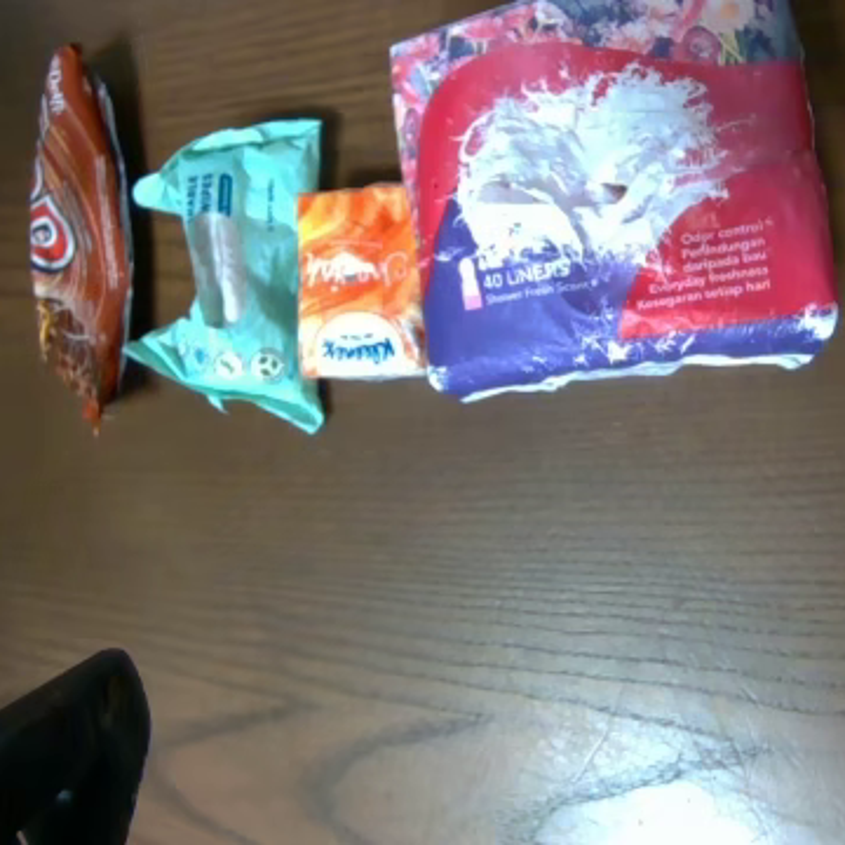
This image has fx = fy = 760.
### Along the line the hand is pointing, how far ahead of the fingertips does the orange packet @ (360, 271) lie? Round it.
8in

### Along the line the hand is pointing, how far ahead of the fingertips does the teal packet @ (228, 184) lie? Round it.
9in

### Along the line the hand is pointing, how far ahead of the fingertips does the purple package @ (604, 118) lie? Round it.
7in

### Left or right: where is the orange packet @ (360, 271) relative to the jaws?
Left

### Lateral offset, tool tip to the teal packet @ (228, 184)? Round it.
4in to the left

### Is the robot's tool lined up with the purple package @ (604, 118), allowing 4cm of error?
No

